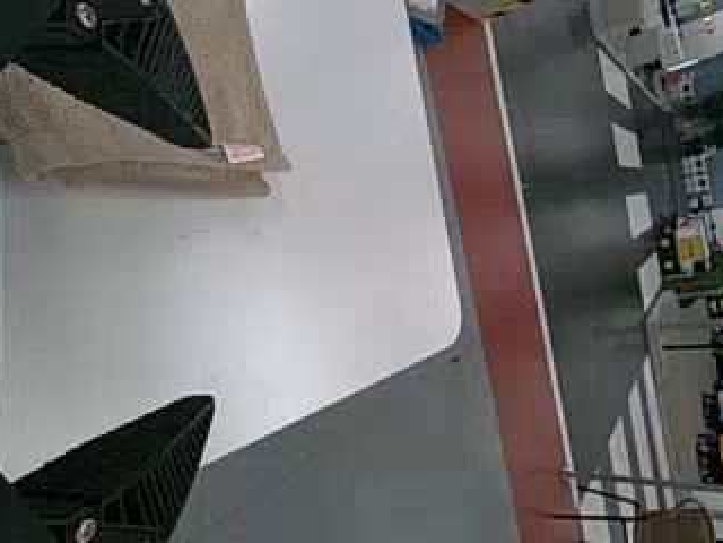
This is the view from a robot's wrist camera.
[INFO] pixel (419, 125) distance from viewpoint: 1.8 feet
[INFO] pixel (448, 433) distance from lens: 6.6 feet
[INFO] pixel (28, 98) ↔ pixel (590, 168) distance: 17.3 feet
